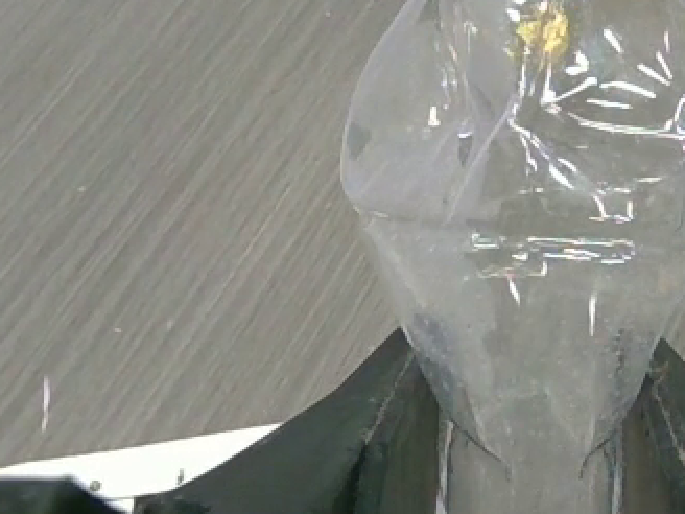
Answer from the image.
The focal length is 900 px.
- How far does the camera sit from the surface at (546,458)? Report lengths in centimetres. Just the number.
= 10.9
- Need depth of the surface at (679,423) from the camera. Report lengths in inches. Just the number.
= 3.6
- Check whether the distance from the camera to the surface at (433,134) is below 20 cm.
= yes
